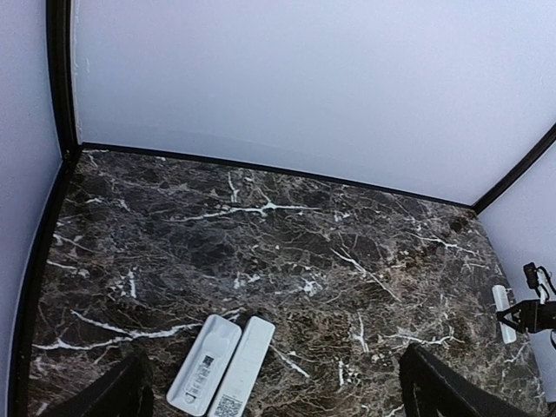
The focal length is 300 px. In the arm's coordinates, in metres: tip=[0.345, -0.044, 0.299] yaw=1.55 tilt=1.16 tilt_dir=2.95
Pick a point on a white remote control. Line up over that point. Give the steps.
White remote control: pixel (194, 387)
Going straight down, the gripper lands at: (190, 400)
Offset right in the image: about 0.003 m
Offset up in the image: about 0.017 m
Image right, in the arm's axes = (cos(yaw), sin(yaw)) = (cos(1.55), sin(1.55)) = (0.021, 1.000)
Image up, in the arm's axes = (-sin(yaw), cos(yaw)) = (-1.000, 0.021)
Move = offset right * image right + offset up * image up = 0.003 * (0.021, 1.000) + 0.017 * (-1.000, 0.021) = (-0.017, 0.003) m
Goal = tip + move = (0.345, -0.044) + (-0.017, 0.003) = (0.328, -0.041) m
Length of the move = sqrt((-0.017)^2 + 0.003^2) = 0.017 m
Lined up before the move (within 0.02 m)? 0.017 < 0.02, so yes
